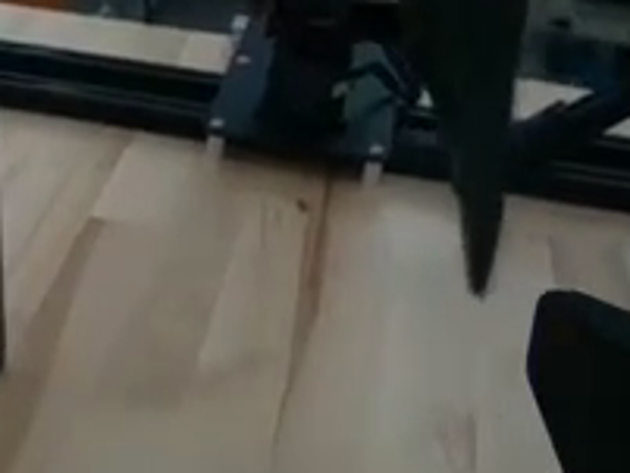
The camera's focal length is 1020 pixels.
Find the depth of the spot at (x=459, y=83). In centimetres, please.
About 27.0 cm.

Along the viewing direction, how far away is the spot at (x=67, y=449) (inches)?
About 18.5 in.

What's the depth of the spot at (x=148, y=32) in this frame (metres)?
About 0.859 m.

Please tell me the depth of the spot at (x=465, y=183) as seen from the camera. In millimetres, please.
About 269 mm.

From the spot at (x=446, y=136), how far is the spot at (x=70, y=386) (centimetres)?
About 29.7 cm.

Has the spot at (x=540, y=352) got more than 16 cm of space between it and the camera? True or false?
False.

